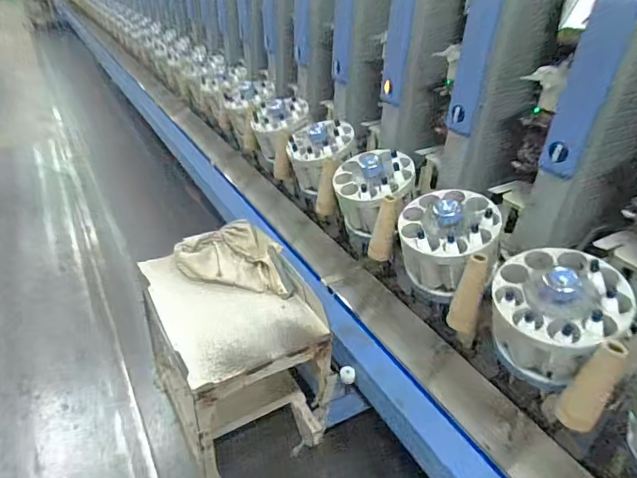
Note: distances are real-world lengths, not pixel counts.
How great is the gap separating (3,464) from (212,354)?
0.874 m

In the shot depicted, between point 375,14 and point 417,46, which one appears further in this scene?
point 375,14

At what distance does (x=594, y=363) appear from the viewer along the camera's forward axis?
84.8cm

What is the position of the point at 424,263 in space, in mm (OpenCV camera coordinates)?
(278, 64, 1160)

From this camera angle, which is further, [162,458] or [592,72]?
[162,458]

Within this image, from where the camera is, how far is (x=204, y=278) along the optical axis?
1.310m

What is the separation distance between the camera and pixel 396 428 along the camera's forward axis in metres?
1.290

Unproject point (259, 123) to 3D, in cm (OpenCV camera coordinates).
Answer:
(-24.2, -47.0, 176.8)

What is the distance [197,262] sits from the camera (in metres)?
1.347

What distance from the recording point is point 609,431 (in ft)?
3.817

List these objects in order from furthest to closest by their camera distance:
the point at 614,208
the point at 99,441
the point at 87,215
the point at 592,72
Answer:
the point at 87,215 > the point at 99,441 > the point at 614,208 > the point at 592,72

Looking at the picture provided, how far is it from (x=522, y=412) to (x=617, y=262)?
54.6 centimetres

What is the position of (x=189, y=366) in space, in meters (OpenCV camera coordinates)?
(-0.315, 0.311, 1.047)

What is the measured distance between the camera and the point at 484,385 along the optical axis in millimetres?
1473

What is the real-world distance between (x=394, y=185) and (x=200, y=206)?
1.687 metres

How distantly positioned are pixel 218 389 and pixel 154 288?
0.402 m

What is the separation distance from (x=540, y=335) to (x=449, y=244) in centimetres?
29.1

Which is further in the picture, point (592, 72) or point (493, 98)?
point (493, 98)

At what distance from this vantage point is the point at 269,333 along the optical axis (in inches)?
46.13

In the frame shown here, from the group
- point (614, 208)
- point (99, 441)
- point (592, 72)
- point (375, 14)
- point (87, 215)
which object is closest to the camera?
point (592, 72)

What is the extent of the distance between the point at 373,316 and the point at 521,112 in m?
0.907

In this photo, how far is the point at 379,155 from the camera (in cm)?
139.5

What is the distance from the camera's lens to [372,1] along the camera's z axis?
1647mm
